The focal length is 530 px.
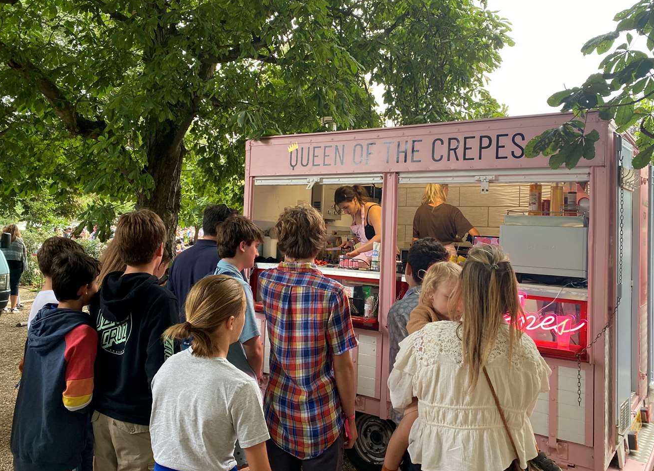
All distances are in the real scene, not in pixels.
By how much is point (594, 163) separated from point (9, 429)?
591 cm

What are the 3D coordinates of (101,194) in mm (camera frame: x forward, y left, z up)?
(7487, 3150, 571)

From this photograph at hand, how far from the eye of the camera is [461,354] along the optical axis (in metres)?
2.00

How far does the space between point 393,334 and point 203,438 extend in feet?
4.62

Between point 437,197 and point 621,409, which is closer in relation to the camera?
point 621,409

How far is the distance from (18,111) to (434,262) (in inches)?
312

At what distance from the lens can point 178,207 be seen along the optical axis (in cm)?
879

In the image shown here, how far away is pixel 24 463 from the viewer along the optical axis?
262cm

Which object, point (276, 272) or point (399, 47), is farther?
point (399, 47)

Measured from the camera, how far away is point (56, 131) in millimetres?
9526

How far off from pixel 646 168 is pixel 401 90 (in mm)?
4553

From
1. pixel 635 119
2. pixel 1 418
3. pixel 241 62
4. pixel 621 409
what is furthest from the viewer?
pixel 241 62

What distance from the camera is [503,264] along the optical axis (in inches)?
79.6

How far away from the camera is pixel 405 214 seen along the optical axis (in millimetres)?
7427

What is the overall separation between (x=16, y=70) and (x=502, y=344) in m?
8.25

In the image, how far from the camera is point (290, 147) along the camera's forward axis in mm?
4929

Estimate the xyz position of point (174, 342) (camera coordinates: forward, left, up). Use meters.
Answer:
(2.52, 0.71, -0.50)

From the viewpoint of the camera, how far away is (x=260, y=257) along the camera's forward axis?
5.73m

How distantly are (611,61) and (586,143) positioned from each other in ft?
1.18

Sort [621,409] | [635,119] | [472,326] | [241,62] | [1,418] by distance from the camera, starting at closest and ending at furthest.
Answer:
[472,326], [635,119], [621,409], [1,418], [241,62]

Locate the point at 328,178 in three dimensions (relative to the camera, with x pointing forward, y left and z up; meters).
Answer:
(4.68, -0.02, 0.50)

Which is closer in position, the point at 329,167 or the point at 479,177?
the point at 479,177

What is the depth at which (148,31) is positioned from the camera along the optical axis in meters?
6.89
